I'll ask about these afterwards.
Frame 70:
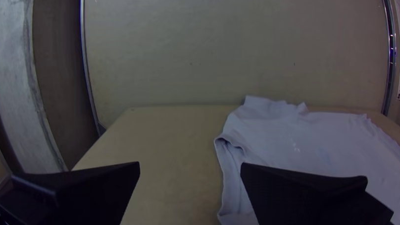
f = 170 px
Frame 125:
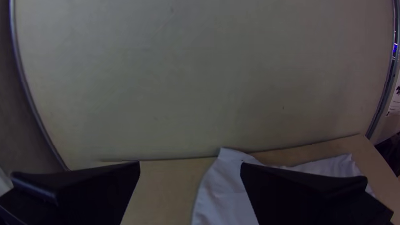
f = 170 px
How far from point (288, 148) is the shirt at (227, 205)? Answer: 32.7 cm
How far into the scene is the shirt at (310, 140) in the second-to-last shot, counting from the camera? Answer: 31.9 cm
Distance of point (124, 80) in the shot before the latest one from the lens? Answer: 54.3 cm
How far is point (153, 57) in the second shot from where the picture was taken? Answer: 35.4 cm
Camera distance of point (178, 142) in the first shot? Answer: 33.7 cm
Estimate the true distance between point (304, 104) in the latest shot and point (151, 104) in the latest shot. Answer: 44.8 cm
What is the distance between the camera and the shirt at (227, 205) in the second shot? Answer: 37.2 cm
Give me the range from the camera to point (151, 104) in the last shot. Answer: 40.8 cm
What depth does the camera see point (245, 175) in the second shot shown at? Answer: 9.9 cm
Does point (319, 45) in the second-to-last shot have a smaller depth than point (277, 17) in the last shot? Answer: no
